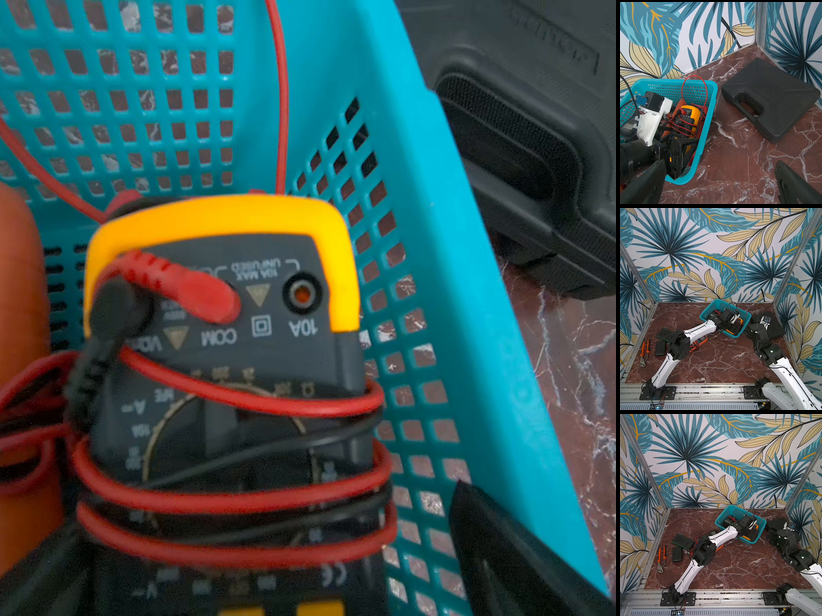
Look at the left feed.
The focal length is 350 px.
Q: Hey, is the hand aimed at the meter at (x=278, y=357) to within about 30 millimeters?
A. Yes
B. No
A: B.
